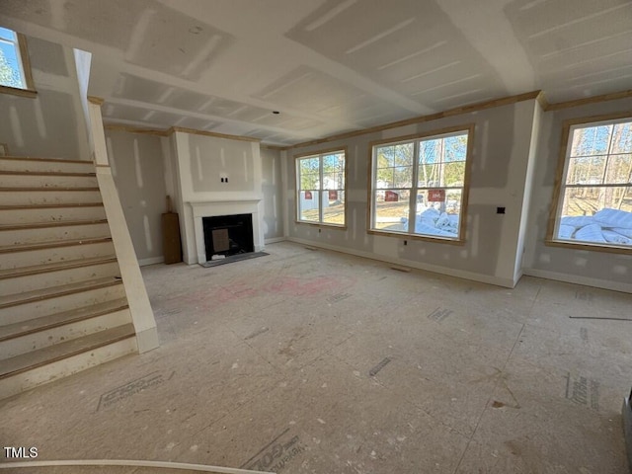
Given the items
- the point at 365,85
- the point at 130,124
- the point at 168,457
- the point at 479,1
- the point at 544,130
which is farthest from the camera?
the point at 130,124

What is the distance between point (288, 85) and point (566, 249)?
459 centimetres

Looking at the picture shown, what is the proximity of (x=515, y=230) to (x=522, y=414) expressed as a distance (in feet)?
9.04

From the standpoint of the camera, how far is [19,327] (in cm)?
200

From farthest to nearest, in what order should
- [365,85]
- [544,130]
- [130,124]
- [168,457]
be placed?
1. [130,124]
2. [544,130]
3. [365,85]
4. [168,457]

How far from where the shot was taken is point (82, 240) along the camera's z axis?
2.65 m

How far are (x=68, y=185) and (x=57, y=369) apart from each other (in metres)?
2.25

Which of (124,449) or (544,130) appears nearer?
(124,449)

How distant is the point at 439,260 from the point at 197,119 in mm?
4813

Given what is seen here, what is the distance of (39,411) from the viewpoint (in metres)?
1.67

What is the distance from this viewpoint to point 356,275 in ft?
14.3

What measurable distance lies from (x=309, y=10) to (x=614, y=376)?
11.5 ft

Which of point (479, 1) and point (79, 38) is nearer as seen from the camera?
point (479, 1)

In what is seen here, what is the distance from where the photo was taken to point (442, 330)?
8.54 feet

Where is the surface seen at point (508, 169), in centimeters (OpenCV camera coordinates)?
(271, -96, 357)

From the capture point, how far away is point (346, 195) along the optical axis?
225 inches

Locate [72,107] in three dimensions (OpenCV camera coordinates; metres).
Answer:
(-4.16, -2.22, 4.32)

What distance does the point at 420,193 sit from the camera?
4.57m

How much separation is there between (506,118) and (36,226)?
225 inches

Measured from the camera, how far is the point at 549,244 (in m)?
3.90

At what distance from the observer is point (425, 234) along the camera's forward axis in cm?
459

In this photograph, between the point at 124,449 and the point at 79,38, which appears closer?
the point at 124,449

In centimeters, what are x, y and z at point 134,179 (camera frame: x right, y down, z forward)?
(-354, -113, 495)
